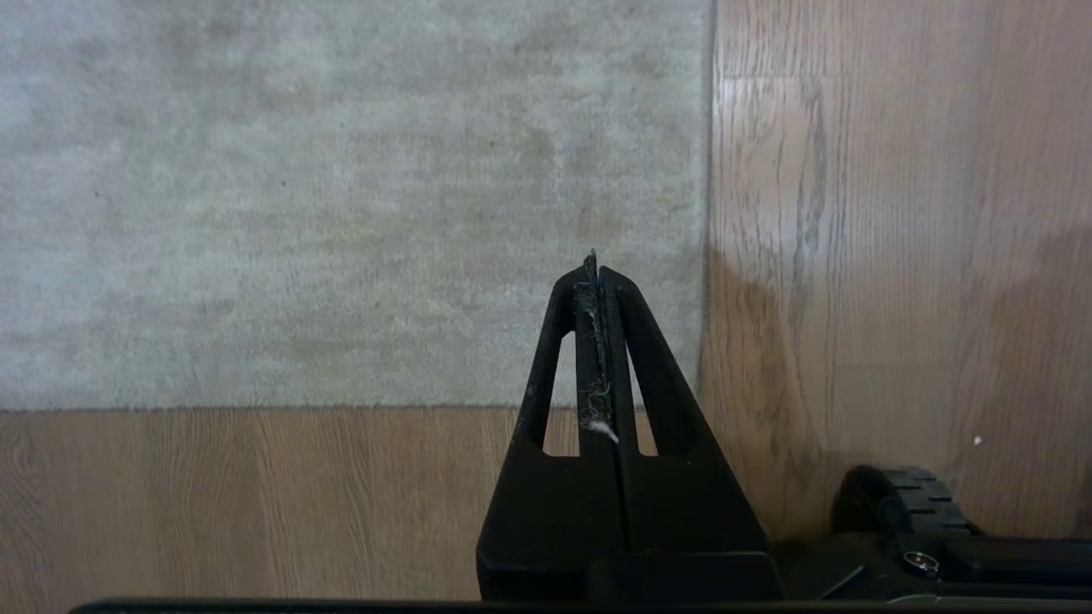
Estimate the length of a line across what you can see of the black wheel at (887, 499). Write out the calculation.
Actual span ~ 10.7 cm
Opposite edges: (836, 499), (952, 501)
Span in pixels = sqrt((952 - 836)**2 + (501 - 499)**2) = 116 px
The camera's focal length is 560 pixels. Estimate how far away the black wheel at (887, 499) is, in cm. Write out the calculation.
Depth = focal length * actual span / span in pixels = 560 * 10.7 / 116 = 51.7 cm
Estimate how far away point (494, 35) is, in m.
0.54
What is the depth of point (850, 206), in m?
0.56
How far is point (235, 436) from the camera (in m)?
0.62
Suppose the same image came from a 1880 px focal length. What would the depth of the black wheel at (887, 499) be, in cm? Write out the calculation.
Depth = focal length * actual span / span in pixels = 1880 * 10.7 / 116 = 173.4 cm
